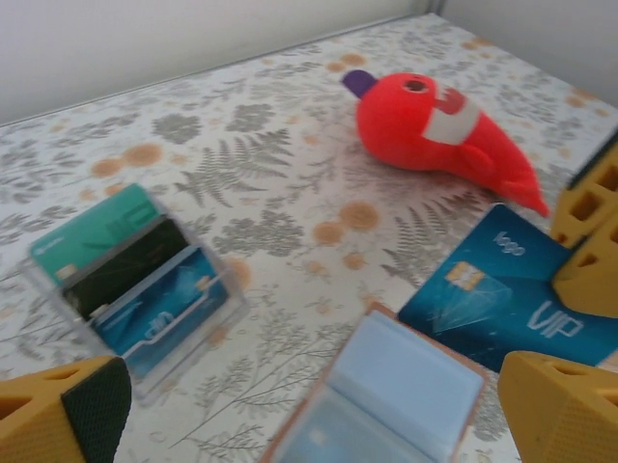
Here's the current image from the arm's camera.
Input: For this frame, decide whether the end effector is aligned with the plush toy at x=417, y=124 to within 2 in.
Output: no
Input: Quick one: lateral offset from the jaws to the card at x=89, y=235, in inches?
Output: 6.4 in to the left
Input: Is the card at x=89, y=235 still farther away than 14 in along the line the tool tip is pointing?
Output: no
